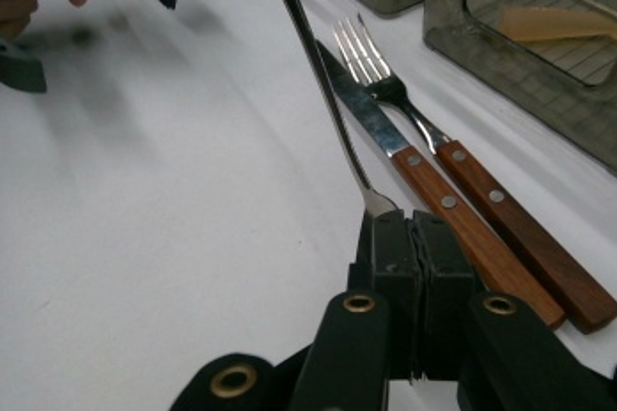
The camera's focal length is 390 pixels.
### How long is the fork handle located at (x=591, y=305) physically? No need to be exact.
roughly 10 centimeters

